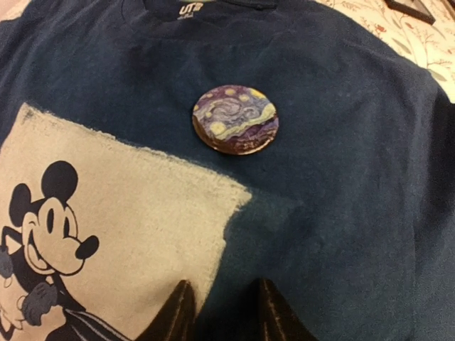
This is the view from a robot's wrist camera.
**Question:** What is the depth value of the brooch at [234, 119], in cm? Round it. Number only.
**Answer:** 12

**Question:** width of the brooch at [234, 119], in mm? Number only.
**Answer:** 44

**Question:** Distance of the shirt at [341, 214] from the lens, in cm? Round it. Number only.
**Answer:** 10

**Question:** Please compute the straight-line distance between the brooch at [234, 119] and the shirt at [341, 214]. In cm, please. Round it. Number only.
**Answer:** 7

